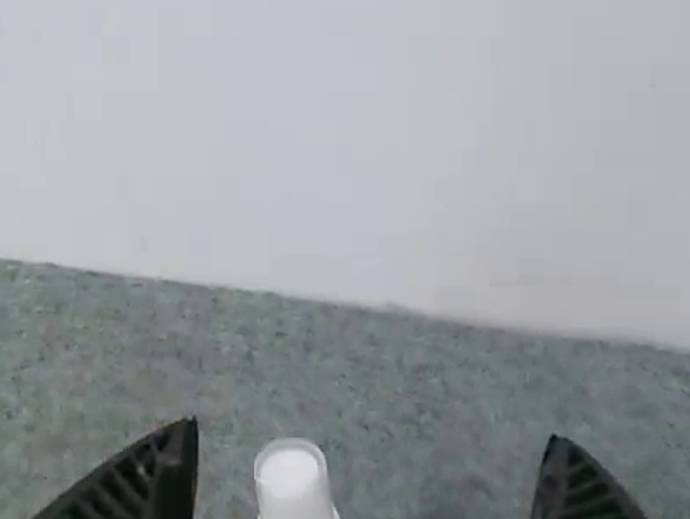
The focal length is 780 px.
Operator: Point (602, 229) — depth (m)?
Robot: 0.373 meters.
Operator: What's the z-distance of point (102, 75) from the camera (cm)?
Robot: 34.9 centimeters.
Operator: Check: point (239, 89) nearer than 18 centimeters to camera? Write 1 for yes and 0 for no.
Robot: 0
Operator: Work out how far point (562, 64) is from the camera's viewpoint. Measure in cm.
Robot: 32.0 centimeters.
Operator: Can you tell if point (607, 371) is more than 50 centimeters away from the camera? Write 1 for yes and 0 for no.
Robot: 0
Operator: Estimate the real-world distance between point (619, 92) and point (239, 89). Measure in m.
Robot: 0.158 meters.
